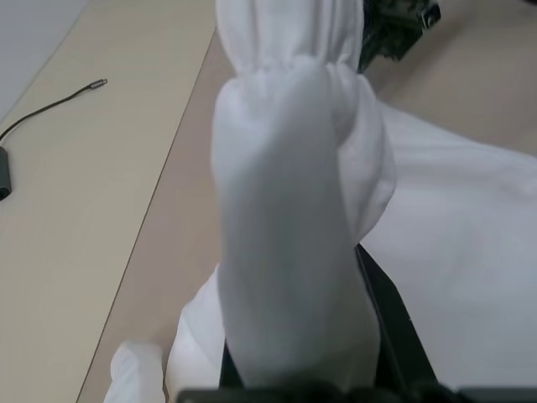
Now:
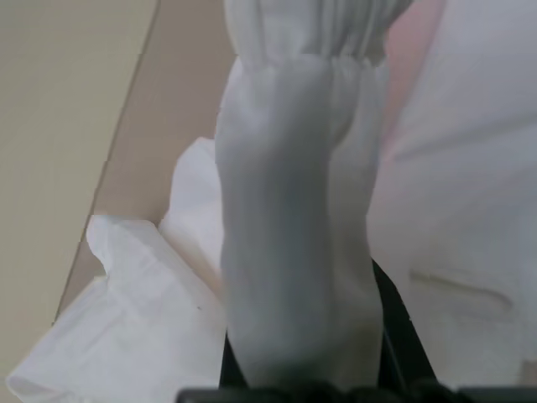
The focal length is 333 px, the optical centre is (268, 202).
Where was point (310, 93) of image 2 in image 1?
moved
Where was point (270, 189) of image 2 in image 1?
moved
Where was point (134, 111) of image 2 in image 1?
[146, 240]
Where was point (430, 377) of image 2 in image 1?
on the gripper
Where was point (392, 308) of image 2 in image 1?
on the gripper
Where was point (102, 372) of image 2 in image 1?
out of view
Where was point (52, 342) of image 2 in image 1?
out of view
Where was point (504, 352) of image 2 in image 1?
out of view
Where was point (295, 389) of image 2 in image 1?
on the gripper
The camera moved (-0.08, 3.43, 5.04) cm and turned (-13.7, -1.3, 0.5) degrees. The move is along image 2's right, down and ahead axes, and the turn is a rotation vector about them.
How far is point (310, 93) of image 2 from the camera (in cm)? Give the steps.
In image 1: it moved, so can't triangulate
Estimated depth ≈ 5.8 cm
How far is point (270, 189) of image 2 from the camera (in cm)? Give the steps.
In image 1: it moved, so can't triangulate
Estimated depth ≈ 6.0 cm
